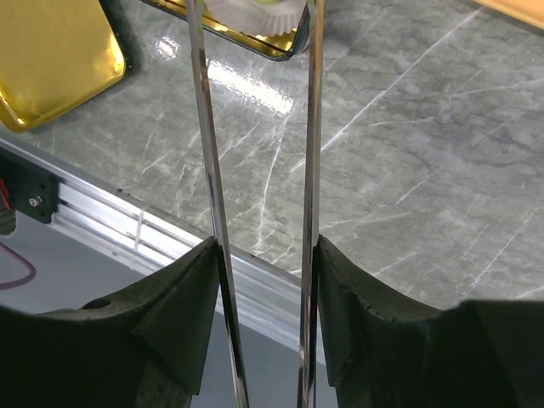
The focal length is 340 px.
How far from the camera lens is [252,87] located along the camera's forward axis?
0.269 m

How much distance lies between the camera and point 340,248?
316 millimetres

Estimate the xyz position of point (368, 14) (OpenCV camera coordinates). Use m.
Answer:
(0.062, -0.128, 0.226)

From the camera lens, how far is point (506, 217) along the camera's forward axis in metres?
0.264

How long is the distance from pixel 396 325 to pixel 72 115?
1.214 ft

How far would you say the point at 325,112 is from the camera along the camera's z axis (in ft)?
0.862

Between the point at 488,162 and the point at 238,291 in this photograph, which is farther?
the point at 238,291

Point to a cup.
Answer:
(256,8)

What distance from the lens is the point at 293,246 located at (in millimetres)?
328

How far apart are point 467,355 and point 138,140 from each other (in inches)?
13.07

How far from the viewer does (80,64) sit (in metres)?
0.298

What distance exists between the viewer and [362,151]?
0.884 feet

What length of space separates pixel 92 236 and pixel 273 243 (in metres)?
0.224

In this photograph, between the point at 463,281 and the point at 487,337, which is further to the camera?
the point at 463,281

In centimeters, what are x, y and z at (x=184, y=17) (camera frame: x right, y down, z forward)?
(-7.2, -14.3, 25.6)

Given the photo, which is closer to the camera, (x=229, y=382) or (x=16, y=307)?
(x=229, y=382)

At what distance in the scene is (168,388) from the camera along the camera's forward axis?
82 millimetres
